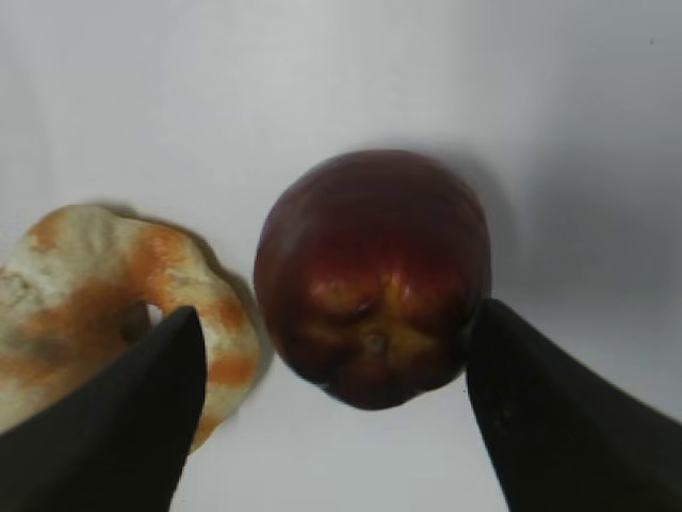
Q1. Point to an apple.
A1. (373, 276)

